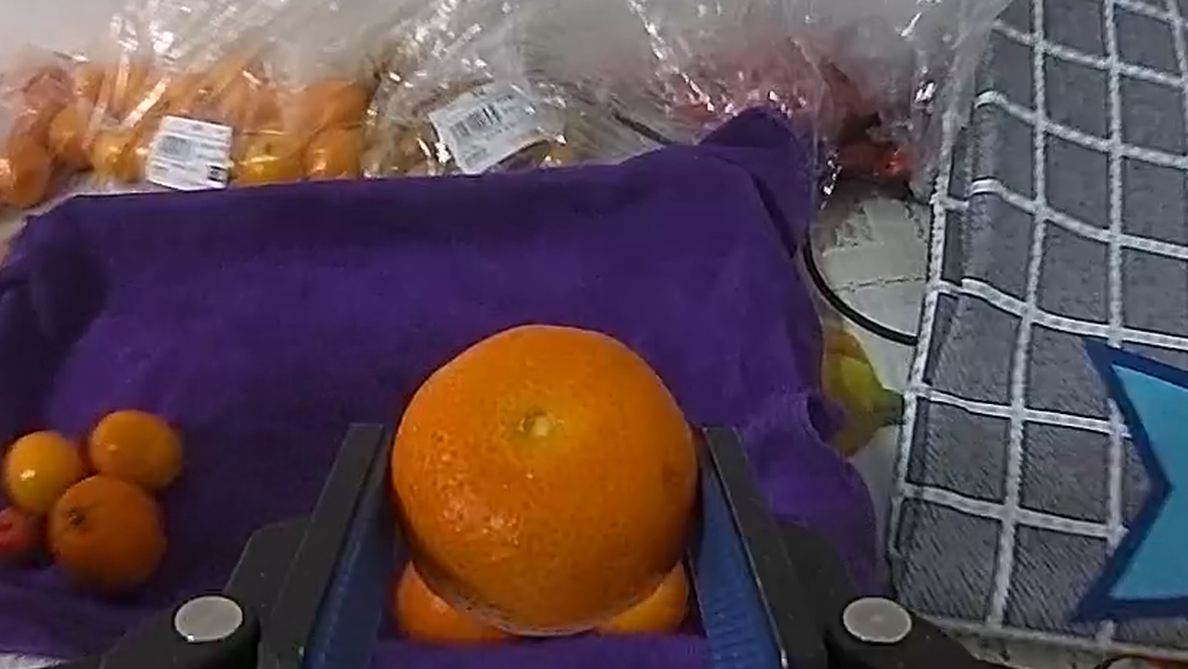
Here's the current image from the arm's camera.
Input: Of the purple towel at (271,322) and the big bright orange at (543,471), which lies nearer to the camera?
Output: The big bright orange is closest.
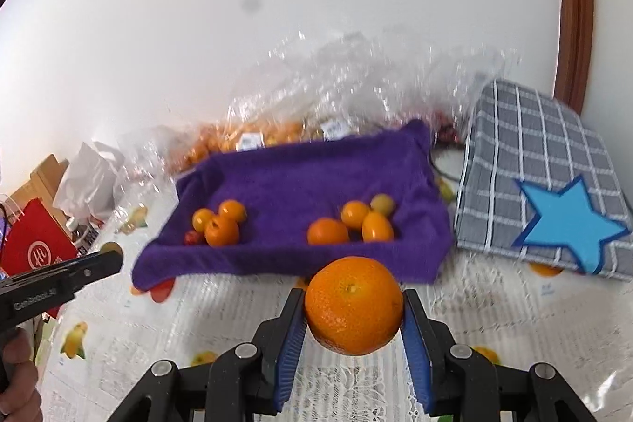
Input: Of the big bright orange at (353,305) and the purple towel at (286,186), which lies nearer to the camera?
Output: The big bright orange is closest.
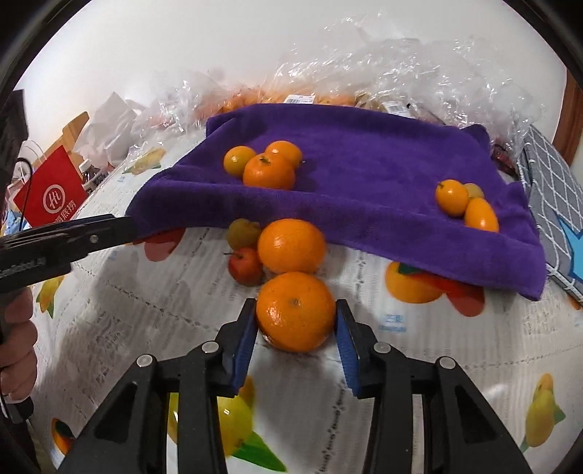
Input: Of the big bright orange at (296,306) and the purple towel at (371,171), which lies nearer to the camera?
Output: The big bright orange is closest.
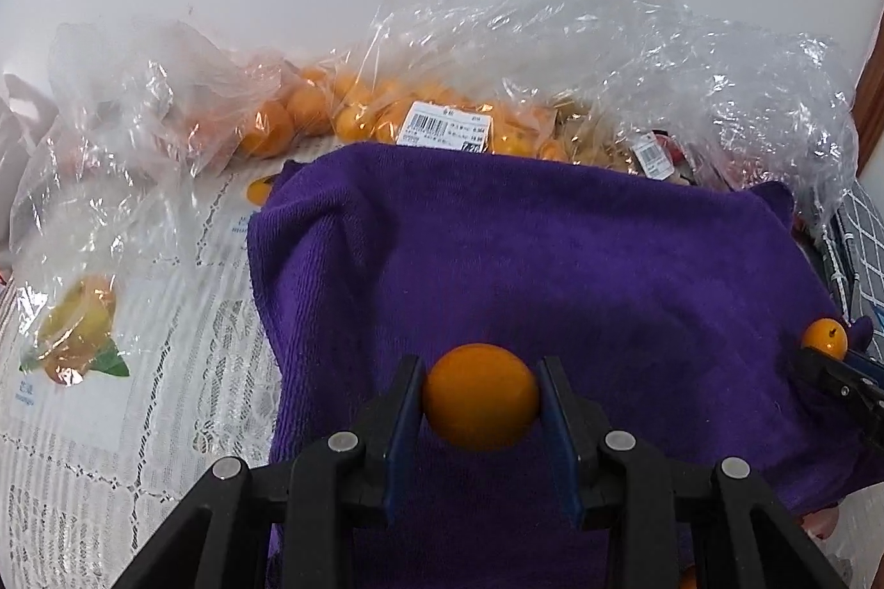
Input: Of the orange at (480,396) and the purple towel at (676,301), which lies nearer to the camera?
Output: The orange is closest.
